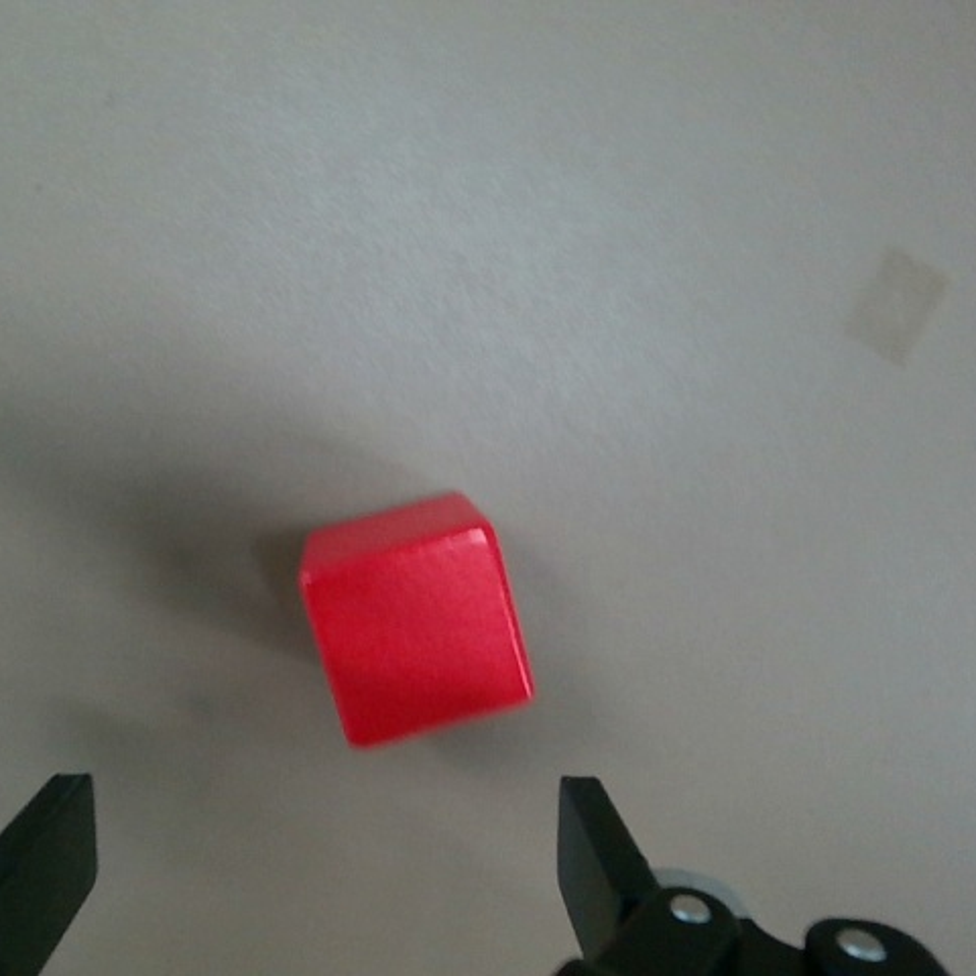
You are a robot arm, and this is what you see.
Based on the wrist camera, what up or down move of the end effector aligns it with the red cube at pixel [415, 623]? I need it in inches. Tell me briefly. Looks like 1.1 inches up.
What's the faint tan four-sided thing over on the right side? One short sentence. It looks like a flat tan patch on the surface, maybe a bit of tape or a mark.
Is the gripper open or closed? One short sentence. The gripper is open.
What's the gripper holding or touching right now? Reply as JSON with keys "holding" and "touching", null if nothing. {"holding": null, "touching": null}
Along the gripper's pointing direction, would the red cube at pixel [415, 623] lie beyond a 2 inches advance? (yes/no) no
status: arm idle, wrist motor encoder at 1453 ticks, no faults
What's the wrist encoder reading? 1453 ticks
